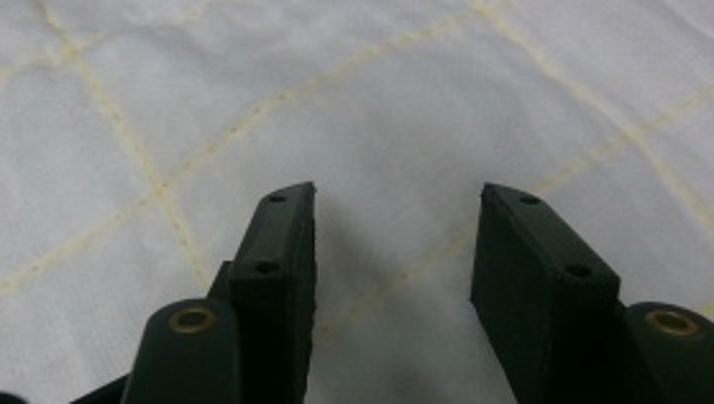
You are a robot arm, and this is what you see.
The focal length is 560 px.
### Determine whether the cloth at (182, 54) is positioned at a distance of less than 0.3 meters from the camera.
Yes

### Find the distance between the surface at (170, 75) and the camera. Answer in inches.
5.4 inches or so.

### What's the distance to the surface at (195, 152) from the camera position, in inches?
Somewhere near 5.0 inches.

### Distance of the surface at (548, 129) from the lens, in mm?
Depth: 128 millimeters.

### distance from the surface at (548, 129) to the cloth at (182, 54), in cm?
I'd say 9.1 centimeters.

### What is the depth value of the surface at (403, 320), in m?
Depth: 0.110 meters.

